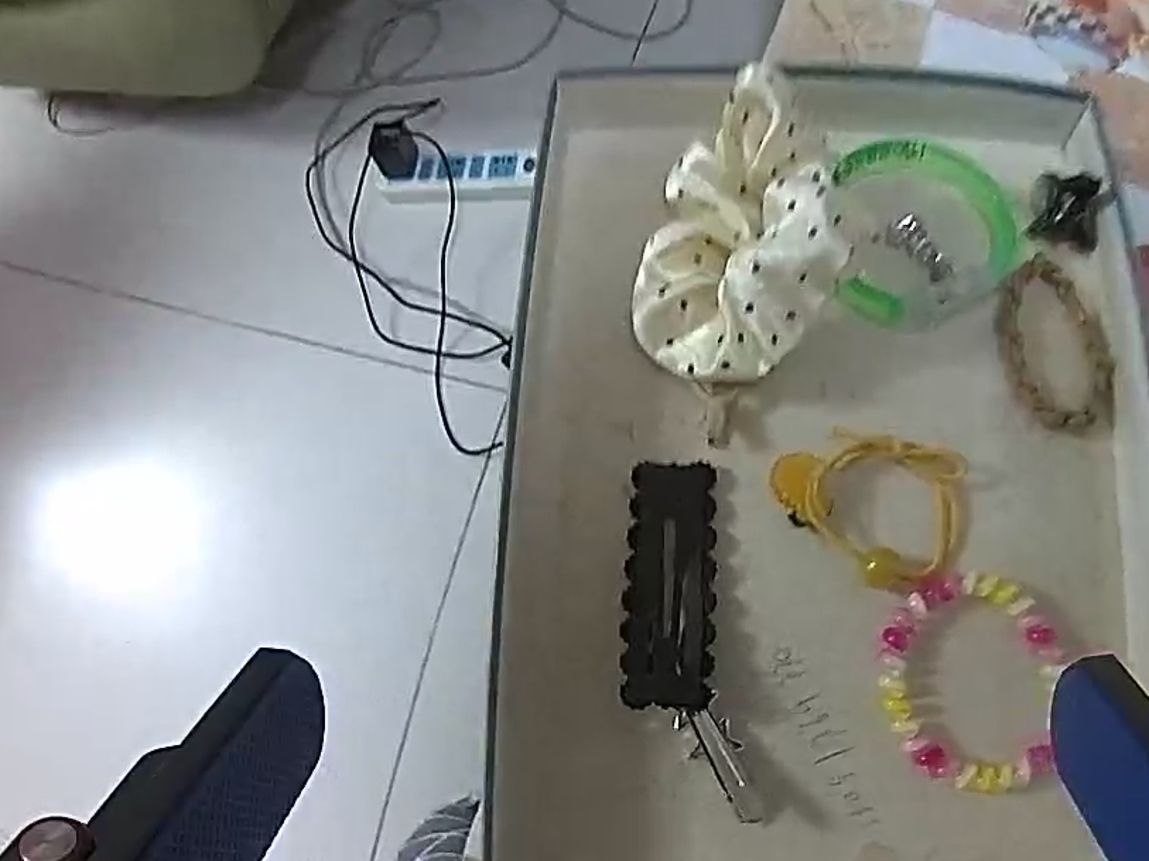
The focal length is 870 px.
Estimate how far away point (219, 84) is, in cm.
90.0
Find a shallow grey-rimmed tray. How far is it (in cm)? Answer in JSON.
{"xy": [605, 834], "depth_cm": 24.9}
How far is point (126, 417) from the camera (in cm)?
93.1
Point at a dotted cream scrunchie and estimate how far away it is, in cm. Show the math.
Pixel: (755, 248)
Edge pixels: (659, 365), (818, 139)
Size in the image = sqrt((818 - 659)^2 + (365 - 139)^2) = 276 px
Physical size ≈ 9.2 cm
Distance = focal length * physical size / size in the image = 870 * 9.2 / 276 = 29.0 cm
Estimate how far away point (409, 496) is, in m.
0.88
